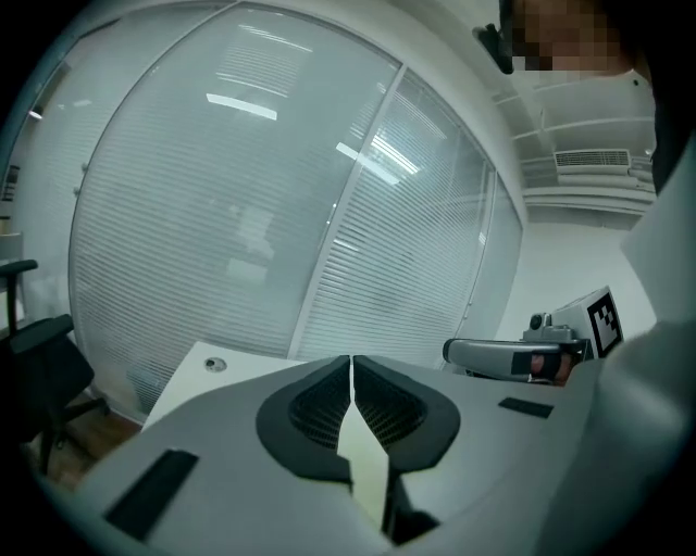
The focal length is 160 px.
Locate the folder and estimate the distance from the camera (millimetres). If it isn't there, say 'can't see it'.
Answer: can't see it
